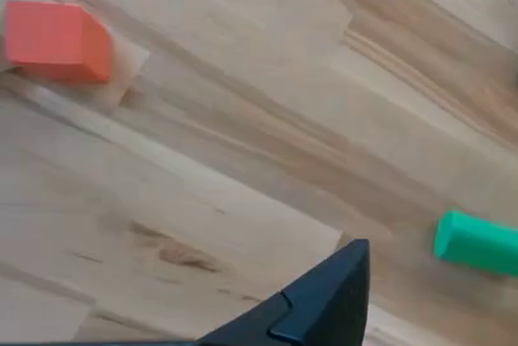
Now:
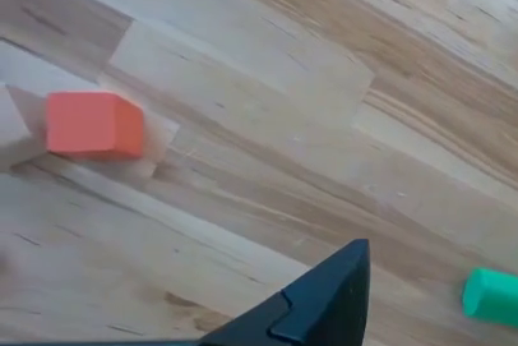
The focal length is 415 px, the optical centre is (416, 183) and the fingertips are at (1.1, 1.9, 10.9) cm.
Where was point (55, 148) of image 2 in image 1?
[13, 59]
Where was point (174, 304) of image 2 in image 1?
[139, 234]
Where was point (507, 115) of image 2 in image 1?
[483, 65]
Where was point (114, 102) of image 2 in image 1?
[81, 17]
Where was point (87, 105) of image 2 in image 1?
[49, 17]
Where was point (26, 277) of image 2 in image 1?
out of view
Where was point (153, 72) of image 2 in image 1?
out of view
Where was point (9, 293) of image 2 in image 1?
out of view
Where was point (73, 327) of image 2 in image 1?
[31, 253]
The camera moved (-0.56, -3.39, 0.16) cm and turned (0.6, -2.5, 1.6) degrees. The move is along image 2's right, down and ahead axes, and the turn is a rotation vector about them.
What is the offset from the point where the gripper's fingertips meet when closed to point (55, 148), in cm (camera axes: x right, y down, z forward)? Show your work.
In image 1: (13, 59)
Lens distortion: small
Corrected for the turn = (13, 59) rotated by (-0.6, 2.5, -1.6) degrees = (45, 79)
Shift in y = 79 - 148 = -69 px
Pixels from centre = 79 - 183 = -104 px
Depth = (focal length × move down - pixels from centre × move ahead) / shift = (415 × (-3.39) - (-104) × 0.16) / (-69) = (-1406.85 - (-16.64)) / (-69) = -1390.21 / (-69) = 20.1 cm
Right of the camera ≈ -17.8 cm
Down from the camera ≈ -1.7 cm
Offset = (right, down, depth) - fingertips = (-17.8, -1.7, 20.1) - (1.1, 1.9, 10.9) = (-18.9, -3.6, 9.2) cm
Between the fingers? no
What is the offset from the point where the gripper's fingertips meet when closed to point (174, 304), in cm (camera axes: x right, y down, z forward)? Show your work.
In image 1: (139, 234)
Lens distortion: small
Corrected for the turn = (139, 234) rotated by (-0.6, 2.5, -1.6) degrees = (166, 244)
Shift in y = 244 - 304 = -60 px
Pixels from centre = 244 - 183 = 61 px
Depth = (focal length × move down - pixels from centre × move ahead) / shift = (415 × (-3.39) - 61 × 0.16) / (-60) = (-1406.85 - 9.76) / (-60) = -1416.61 / (-60) = 23.6 cm
Right of the camera ≈ -13.9 cm
Down from the camera ≈ 7.0 cm
Offset = (right, down, depth) - fingertips = (-13.9, 7.0, 23.6) - (1.1, 1.9, 10.9) = (-15.0, 5.1, 12.7) cm
Between the fingers? no
